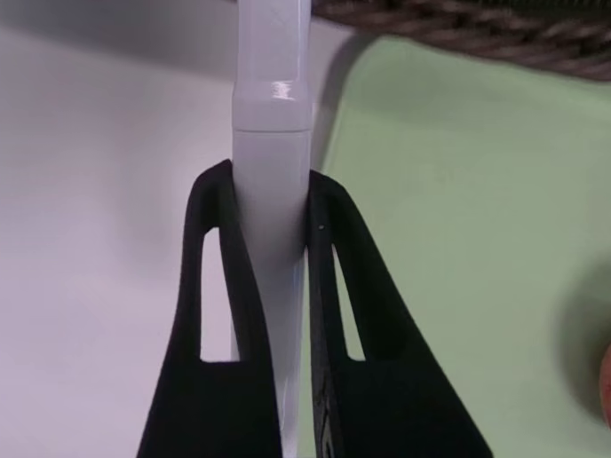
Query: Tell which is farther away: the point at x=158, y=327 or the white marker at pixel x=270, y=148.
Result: The point at x=158, y=327.
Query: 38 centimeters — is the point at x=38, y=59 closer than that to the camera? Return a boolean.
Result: True
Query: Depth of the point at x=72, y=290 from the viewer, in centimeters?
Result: 26.0 centimeters.
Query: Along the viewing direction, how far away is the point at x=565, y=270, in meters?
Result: 0.290 meters.
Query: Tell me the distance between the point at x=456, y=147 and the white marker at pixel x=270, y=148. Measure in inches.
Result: 7.2 inches.
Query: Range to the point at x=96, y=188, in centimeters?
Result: 25.9 centimeters.
